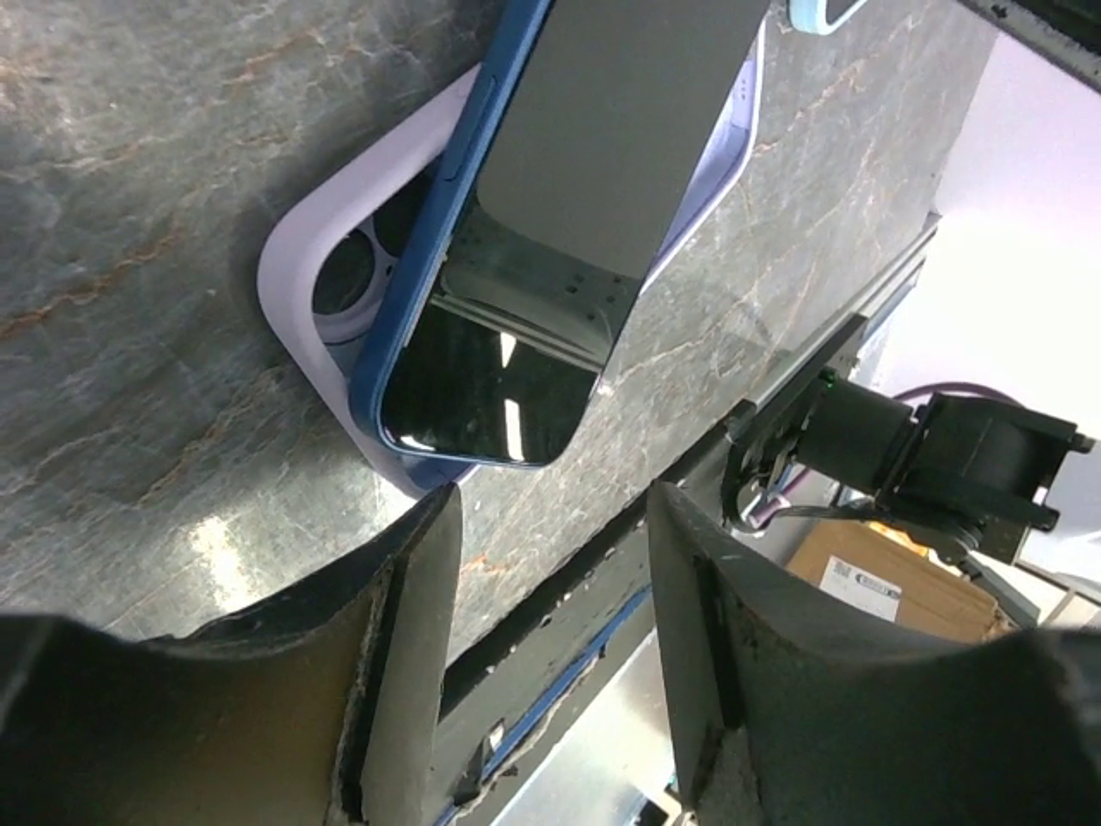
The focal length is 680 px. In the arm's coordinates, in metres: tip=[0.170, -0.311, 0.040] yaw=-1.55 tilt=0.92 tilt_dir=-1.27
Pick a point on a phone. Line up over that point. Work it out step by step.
Phone: at (597, 95)
Where the gripper would land: (514, 478)
Offset right in the image ~ 0.025 m
Offset up in the image ~ 0.078 m
Image right, in the arm's axes = (cos(yaw), sin(yaw)) = (cos(-1.55), sin(-1.55)) = (0.021, -1.000)
Image up, in the arm's axes = (-sin(yaw), cos(yaw)) = (1.000, 0.021)
Move = offset right * image right + offset up * image up = 0.025 * (0.021, -1.000) + 0.078 * (1.000, 0.021) = (0.079, -0.023) m
Target = tip + move = (0.170, -0.311) + (0.079, -0.023) = (0.249, -0.334) m
Length of the move = sqrt(0.079**2 + (-0.023)**2) = 0.082 m
Lined up already (within 0.02 m)? 0.082 >= 0.02, so no
